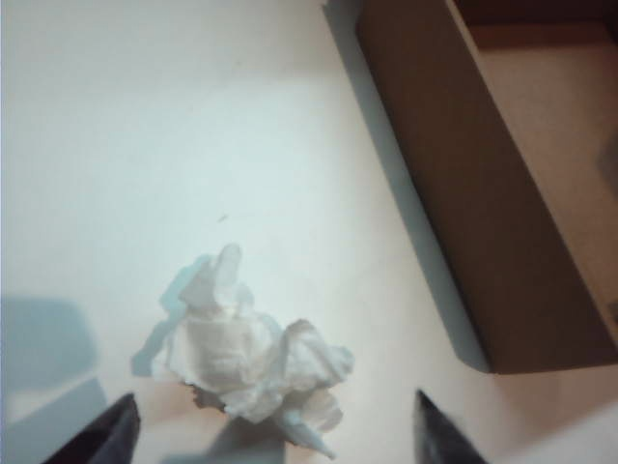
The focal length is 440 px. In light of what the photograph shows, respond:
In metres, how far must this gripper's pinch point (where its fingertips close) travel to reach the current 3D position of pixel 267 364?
0.034

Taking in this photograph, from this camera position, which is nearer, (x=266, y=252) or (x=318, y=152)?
(x=266, y=252)

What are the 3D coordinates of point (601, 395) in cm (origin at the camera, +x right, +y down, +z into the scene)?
(13.1, 7.5, 20.3)

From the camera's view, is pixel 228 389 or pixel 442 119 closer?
pixel 228 389

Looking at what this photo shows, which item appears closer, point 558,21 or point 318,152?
point 318,152

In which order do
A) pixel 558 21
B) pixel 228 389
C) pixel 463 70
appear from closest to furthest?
pixel 228 389 < pixel 463 70 < pixel 558 21

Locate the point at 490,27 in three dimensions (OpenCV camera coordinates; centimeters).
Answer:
(10.4, -12.3, 26.4)

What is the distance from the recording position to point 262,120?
197 millimetres

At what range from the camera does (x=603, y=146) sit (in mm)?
259

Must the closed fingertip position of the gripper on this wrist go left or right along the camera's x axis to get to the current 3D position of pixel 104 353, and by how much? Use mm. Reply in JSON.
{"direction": "left", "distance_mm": 62}

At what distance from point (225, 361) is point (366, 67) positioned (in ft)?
0.545

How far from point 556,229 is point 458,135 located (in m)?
0.055

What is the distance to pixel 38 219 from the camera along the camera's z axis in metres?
0.156

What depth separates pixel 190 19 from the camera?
0.204 metres

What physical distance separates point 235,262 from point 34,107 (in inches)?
4.01

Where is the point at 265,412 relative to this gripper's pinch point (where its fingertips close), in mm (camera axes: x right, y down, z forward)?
(-6, 16, 36)

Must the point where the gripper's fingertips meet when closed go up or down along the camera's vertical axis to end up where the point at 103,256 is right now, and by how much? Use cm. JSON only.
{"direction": "up", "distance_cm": 2.9}

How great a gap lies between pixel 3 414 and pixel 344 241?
0.132m

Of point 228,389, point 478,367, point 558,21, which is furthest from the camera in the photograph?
point 558,21

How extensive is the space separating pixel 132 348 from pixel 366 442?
91 mm

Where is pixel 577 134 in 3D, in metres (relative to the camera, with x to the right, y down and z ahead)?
(0.151, -0.057, 0.256)

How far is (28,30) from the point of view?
0.178 meters

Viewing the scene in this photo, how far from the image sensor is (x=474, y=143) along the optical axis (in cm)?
16.9

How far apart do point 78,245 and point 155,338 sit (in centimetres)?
4.4

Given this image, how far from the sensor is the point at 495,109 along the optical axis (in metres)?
0.157

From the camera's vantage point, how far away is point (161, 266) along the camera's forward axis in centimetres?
16.3

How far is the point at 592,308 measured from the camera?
13.9cm
